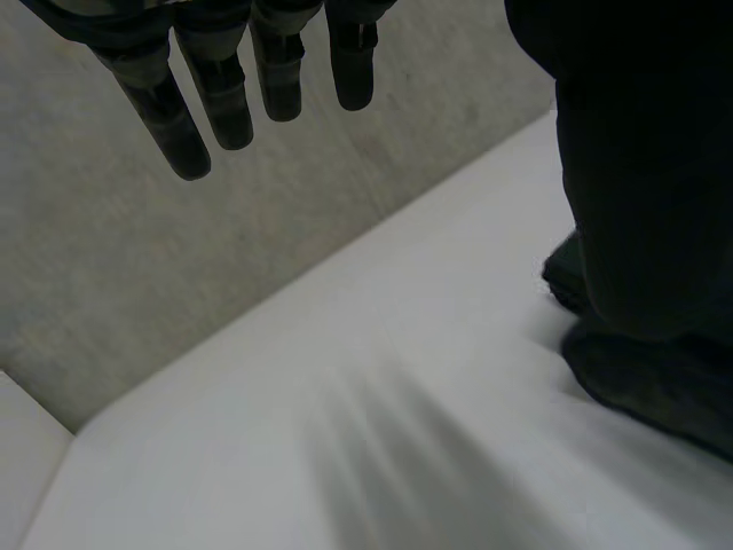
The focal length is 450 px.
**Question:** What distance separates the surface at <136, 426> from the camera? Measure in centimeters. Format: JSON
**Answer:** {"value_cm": 55.2}

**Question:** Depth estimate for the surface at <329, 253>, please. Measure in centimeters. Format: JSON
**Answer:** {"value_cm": 71.6}

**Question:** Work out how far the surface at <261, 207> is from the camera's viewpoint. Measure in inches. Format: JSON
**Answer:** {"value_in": 26.2}

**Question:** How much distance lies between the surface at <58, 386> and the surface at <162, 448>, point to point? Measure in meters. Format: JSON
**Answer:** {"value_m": 0.277}

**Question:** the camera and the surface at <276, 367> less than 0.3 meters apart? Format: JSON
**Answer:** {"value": false}

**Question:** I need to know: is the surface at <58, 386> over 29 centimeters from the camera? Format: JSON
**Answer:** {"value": true}

